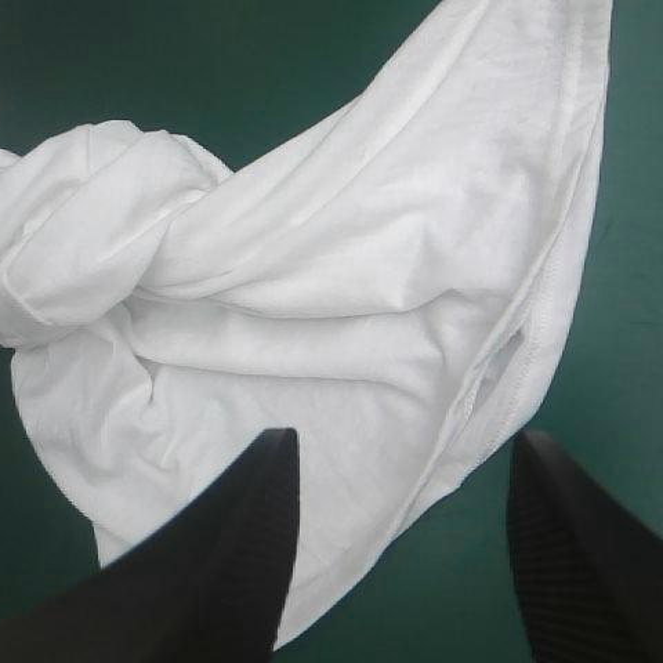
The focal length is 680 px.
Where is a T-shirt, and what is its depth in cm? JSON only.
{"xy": [330, 276], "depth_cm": 29.1}
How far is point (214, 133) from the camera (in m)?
0.355
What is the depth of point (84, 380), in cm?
32.7
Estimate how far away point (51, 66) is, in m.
0.381
